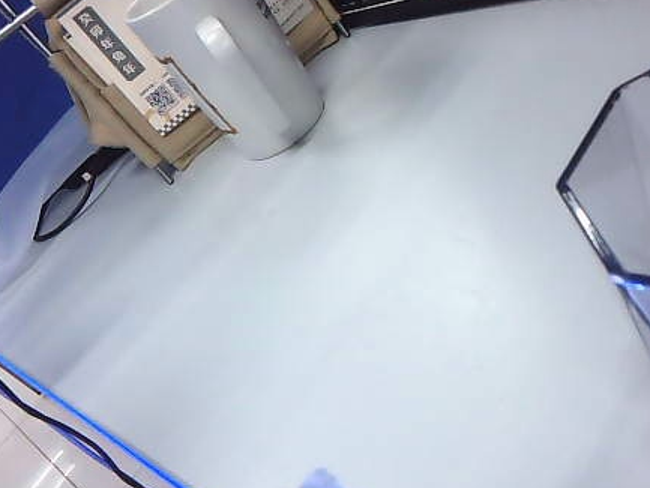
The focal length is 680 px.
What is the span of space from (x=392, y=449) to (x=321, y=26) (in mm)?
404

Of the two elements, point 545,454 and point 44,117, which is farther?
point 44,117

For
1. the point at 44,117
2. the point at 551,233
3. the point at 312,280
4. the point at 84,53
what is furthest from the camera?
the point at 44,117

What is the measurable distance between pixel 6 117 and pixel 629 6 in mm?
564

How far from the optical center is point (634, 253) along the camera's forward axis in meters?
0.145

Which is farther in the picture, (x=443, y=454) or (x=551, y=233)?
(x=551, y=233)

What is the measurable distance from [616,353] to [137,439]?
0.226 meters

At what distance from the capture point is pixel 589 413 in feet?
0.704

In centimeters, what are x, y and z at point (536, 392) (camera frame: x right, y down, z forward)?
(7.2, 5.1, 23.0)

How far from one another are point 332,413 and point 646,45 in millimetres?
232

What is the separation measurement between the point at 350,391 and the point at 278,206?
16.9 centimetres

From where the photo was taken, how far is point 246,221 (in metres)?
0.431

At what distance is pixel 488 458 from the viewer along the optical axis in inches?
8.81

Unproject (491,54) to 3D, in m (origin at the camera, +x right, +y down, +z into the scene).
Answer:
(0.100, -0.114, 0.406)

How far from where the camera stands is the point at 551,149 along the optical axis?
0.314 meters

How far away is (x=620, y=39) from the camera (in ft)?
1.127

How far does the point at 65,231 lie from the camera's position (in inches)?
23.42

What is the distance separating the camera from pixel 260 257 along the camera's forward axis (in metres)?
0.391

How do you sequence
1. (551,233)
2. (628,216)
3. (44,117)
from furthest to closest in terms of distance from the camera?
(44,117) → (551,233) → (628,216)

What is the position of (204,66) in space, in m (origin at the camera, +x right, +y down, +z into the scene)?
(-0.074, -0.109, 0.426)

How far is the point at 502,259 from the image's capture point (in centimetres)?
28.3

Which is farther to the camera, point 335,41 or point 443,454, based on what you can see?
point 335,41

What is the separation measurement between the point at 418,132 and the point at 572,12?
113 millimetres
